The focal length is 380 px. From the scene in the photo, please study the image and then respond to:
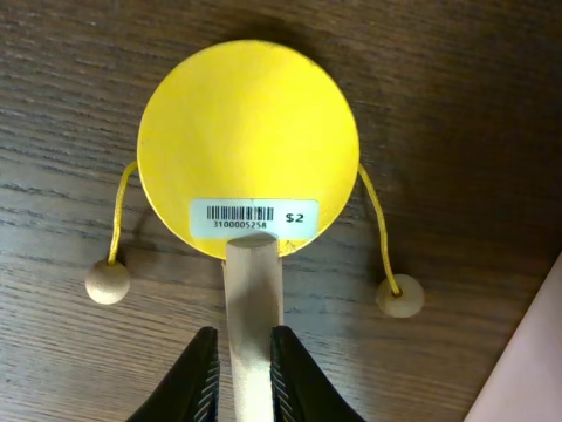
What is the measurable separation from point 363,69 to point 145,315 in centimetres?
9.0

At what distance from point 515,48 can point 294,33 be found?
0.164ft

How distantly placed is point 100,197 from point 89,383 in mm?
67

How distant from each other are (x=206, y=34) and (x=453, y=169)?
6.8cm

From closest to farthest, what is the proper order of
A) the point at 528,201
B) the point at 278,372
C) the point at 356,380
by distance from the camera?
the point at 278,372 → the point at 528,201 → the point at 356,380

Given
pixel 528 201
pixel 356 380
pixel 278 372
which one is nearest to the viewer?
pixel 278 372

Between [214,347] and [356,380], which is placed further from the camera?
[356,380]

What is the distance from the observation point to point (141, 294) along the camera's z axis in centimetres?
10.8

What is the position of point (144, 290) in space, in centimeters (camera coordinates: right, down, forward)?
(-4.0, 2.3, 10.8)

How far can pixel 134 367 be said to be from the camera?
11.8cm

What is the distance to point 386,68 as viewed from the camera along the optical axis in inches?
3.51

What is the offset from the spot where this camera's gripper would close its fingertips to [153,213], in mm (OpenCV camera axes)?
(-25, -33, 4)

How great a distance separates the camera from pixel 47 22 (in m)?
0.081

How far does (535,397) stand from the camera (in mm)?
111

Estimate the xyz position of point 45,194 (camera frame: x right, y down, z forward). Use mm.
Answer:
(-63, -4, 95)

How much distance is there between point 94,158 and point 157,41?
0.033 meters

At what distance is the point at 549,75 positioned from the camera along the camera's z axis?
92 millimetres

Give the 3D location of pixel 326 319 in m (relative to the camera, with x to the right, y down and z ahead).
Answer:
(0.013, 0.032, 0.115)

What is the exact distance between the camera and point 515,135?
0.097m

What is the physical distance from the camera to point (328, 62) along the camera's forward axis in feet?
0.288

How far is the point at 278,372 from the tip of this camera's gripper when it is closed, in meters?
0.014

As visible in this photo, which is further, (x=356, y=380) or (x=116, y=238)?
(x=356, y=380)

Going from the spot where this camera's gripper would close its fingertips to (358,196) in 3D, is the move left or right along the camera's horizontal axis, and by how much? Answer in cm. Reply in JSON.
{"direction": "right", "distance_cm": 2.9}

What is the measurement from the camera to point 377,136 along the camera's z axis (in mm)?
95

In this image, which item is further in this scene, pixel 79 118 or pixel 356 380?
pixel 356 380

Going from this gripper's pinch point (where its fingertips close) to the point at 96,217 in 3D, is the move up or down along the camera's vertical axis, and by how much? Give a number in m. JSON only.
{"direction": "up", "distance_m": 0.032}
